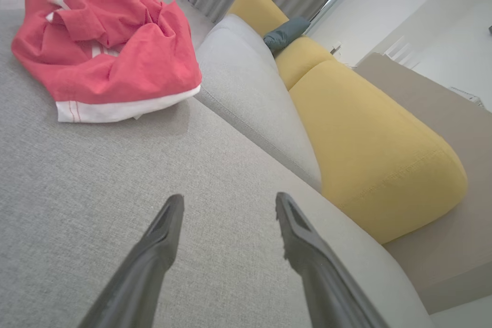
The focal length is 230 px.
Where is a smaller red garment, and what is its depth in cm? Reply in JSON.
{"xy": [105, 51], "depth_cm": 25.2}
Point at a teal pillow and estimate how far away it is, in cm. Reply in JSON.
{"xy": [286, 33], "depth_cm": 213.1}
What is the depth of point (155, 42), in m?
0.25
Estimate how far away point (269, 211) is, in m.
0.32
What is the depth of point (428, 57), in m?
1.53
